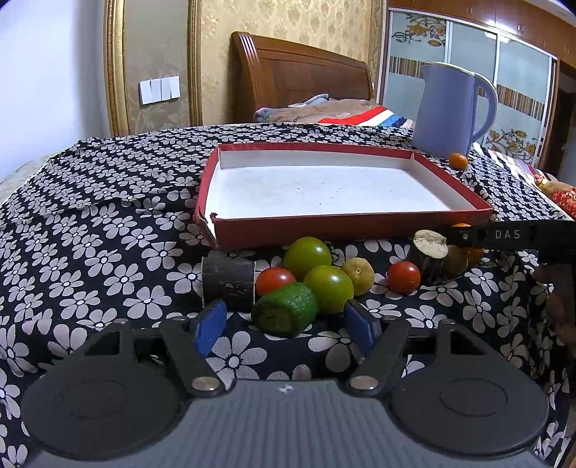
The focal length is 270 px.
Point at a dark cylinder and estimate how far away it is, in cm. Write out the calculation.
Location: (227, 283)
Endpoints: (202, 280), (253, 281)
Size in pixels = √((253 − 202)² + (281 − 280)²) = 51 px
Real size ≈ 3.2 cm
Depth = focal length × real size ÷ size in pixels = 270 × 3.2 ÷ 51 = 16.9 cm
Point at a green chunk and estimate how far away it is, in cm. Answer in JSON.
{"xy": [284, 313], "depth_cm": 14.3}
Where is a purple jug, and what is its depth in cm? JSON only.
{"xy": [451, 115], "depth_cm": 48.7}
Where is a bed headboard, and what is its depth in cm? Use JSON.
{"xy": [302, 90], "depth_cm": 144.1}
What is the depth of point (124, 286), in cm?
18.3
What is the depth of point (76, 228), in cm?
24.0
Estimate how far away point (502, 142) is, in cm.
241.5
